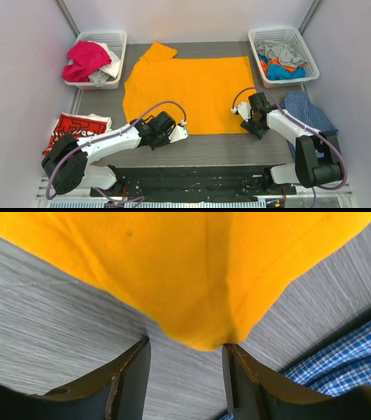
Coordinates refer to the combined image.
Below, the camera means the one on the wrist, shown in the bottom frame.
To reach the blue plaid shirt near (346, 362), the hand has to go right.
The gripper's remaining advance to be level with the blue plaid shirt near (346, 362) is 1.4 centimeters.
